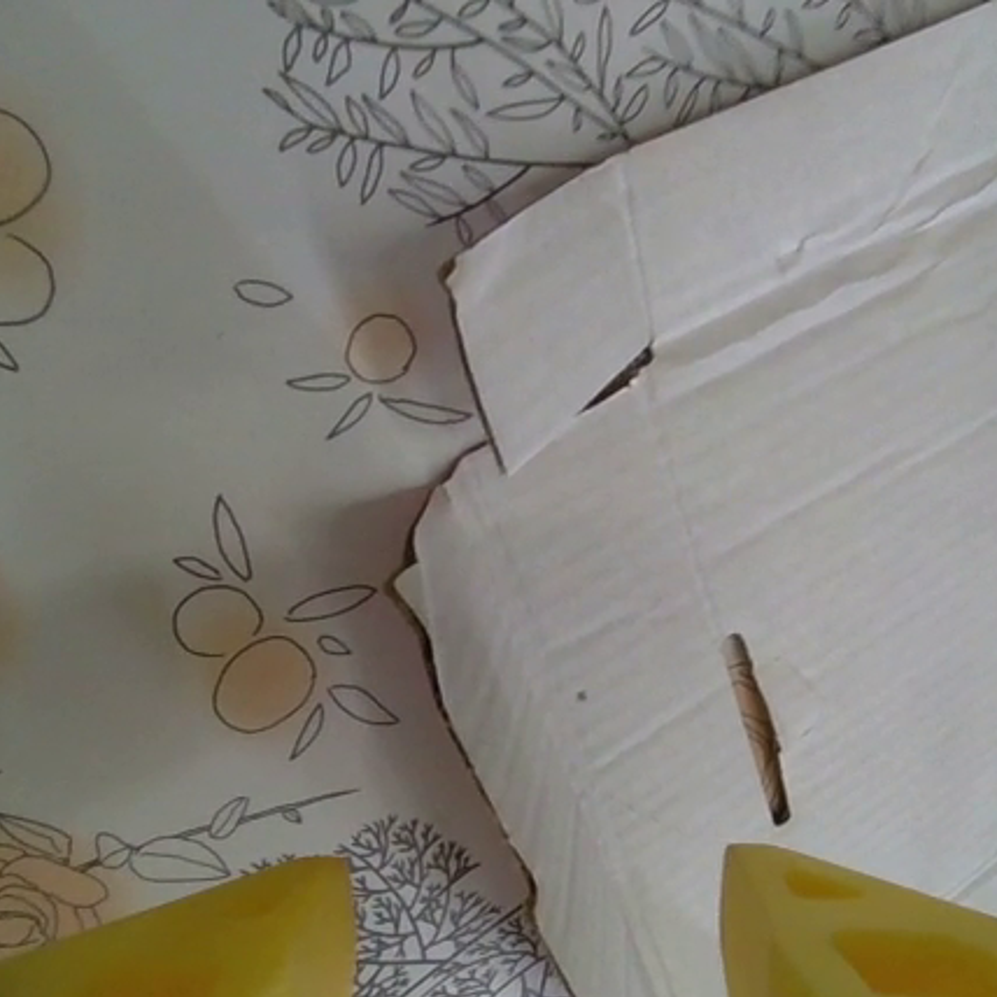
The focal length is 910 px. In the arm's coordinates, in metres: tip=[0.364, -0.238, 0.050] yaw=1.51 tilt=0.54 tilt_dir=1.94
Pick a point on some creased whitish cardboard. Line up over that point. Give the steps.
Creased whitish cardboard: pixel (923, 453)
Where the gripper would land: (415, 768)
Error right in the picture ≈ 0.092 m
Error up in the picture ≈ 0.037 m
Picture right, in the arm's axes = (cos(yaw), sin(yaw)) = (cos(1.51), sin(1.51)) = (0.061, 0.998)
Picture up, in the arm's axes = (-sin(yaw), cos(yaw)) = (-0.998, 0.061)
Move = error right × picture right + error up × picture up = 0.092 × (0.061, 0.998) + 0.037 × (-0.998, 0.061) = (-0.031, 0.094) m
New position = tip + move = (0.364, -0.238) + (-0.031, 0.094) = (0.333, -0.144) m
Length of the move = √((-0.031)² + 0.094²) = 0.099 m
Lined up before moving (within 0.02 m)? 0.099 ≥ 0.02, so no
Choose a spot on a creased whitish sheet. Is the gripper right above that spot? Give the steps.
Creased whitish sheet: pixel (117, 401)
Where the gripper would land: (415, 768)
Error right in the picture ≈ -0.032 m
Error up in the picture ≈ 0.050 m
Picture right, in the arm's axes = (cos(yaw), sin(yaw)) = (cos(1.51), sin(1.51)) = (0.061, 0.998)
Picture up, in the arm's axes = (-sin(yaw), cos(yaw)) = (-0.998, 0.061)
Move = error right × picture right + error up × picture up = -0.032 × (0.061, 0.998) + 0.050 × (-0.998, 0.061) = (-0.052, -0.029) m
New position = tip + move = (0.364, -0.238) + (-0.052, -0.029) = (0.312, -0.267) m
Length of the move = √((-0.052)² + (-0.029)²) = 0.060 m
Lined up (within 0.02 m)? 0.060 ≥ 0.02, so no
